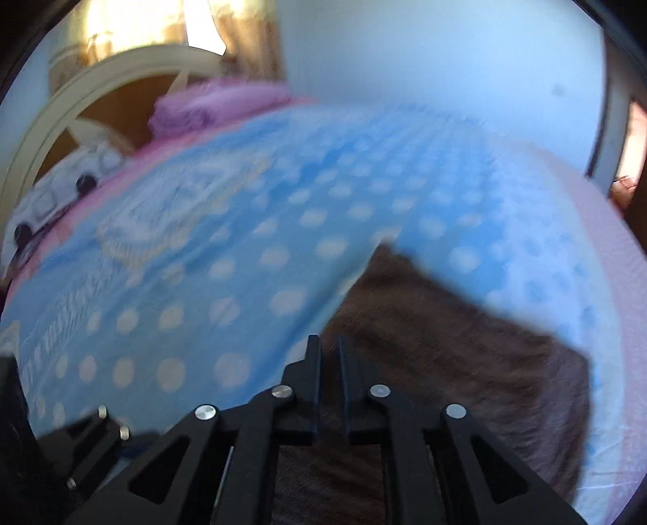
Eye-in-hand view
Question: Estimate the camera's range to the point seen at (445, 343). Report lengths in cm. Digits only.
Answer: 14.1

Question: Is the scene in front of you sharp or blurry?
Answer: The scene is rather blurry, with soft edges on the bed and the things on it.

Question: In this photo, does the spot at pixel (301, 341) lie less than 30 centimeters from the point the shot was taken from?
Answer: yes

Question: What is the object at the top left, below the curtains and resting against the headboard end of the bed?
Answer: It is a purple or pink pillow.

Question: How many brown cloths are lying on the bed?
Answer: There is one brown cloth on the bed.

